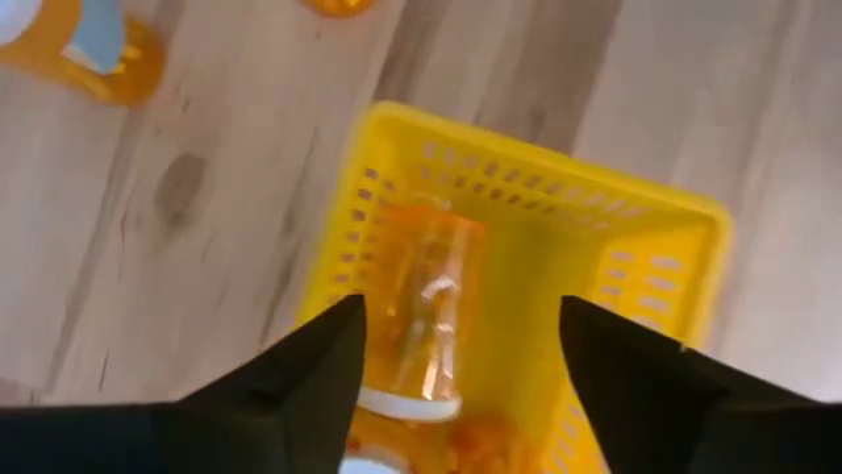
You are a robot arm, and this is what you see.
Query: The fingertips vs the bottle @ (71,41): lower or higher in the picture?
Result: Lower.
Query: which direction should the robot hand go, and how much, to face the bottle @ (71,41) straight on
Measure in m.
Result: left by 0.126 / up by 0.067
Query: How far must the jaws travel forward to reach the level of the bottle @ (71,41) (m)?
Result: 0.053
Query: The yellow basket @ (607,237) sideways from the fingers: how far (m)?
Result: right by 0.060
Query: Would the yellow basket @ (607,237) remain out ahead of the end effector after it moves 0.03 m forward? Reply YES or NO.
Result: YES.
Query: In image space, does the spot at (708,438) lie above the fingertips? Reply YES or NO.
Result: NO.
